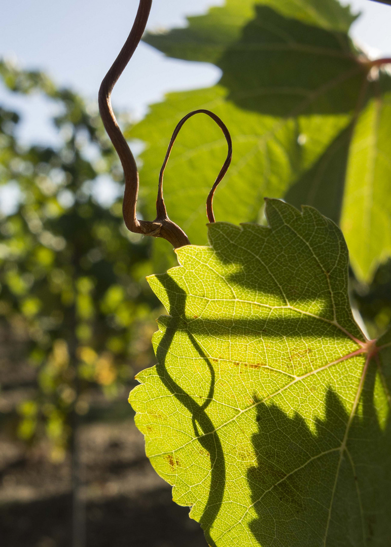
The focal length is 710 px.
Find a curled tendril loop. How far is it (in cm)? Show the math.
Pixel: (221, 170)
Endpoints: (208, 110), (208, 220)
Apparent span = 220 - 110 = 110 px
Real span ~ 3.8 cm
Distance from the camera = focal length * real span / apparent span = 710 * 3.8 / 110 = 24.5 cm
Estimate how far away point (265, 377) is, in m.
0.235
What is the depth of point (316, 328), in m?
0.239
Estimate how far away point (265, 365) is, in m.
0.236
